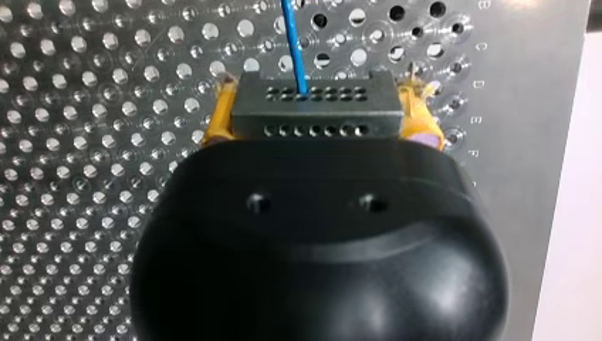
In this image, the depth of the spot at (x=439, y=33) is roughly 8.8 inches.
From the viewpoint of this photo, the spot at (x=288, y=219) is 2.9 inches away.
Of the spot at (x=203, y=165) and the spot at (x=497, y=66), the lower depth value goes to the spot at (x=203, y=165).
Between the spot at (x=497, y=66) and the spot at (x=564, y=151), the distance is 2.6 inches.
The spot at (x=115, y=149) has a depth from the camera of 10.9 inches.
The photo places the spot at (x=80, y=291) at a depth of 13.3 inches.
